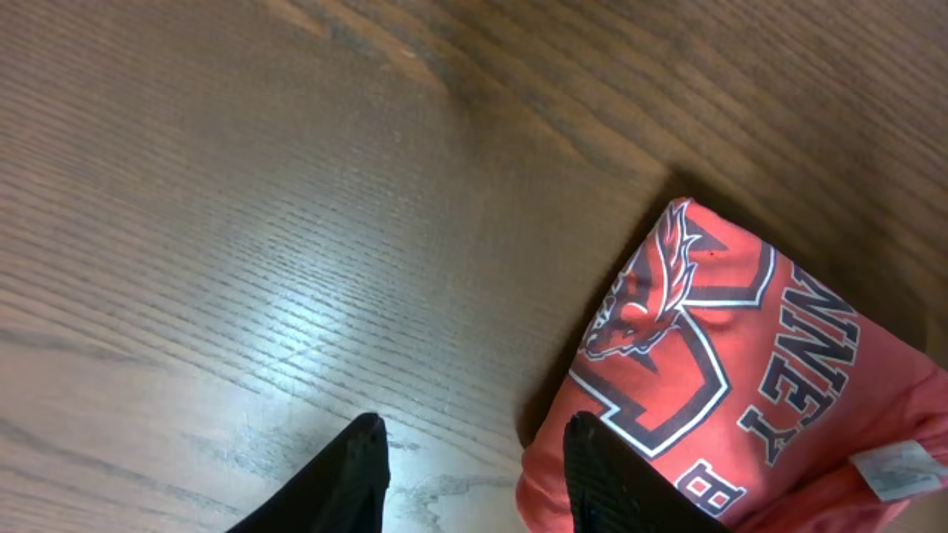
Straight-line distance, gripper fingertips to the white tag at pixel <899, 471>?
27.5 cm
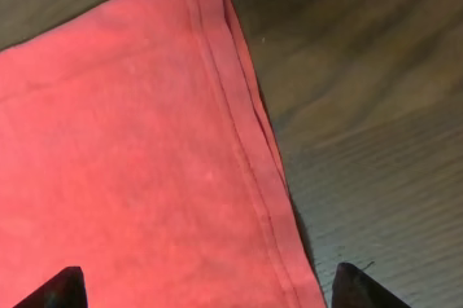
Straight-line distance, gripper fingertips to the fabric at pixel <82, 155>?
16.0 cm
